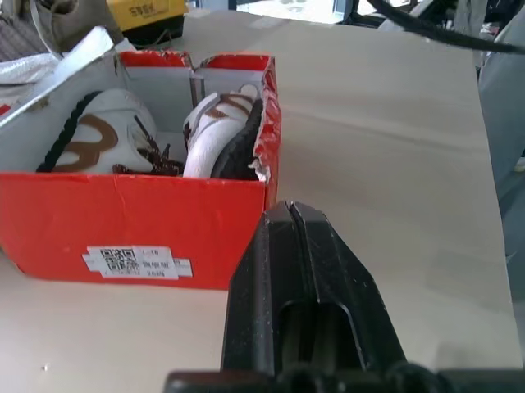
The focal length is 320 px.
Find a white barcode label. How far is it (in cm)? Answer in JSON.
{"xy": [113, 261], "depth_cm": 17.2}
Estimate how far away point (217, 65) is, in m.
0.275
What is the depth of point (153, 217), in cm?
15.2
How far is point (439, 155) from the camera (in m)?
0.301
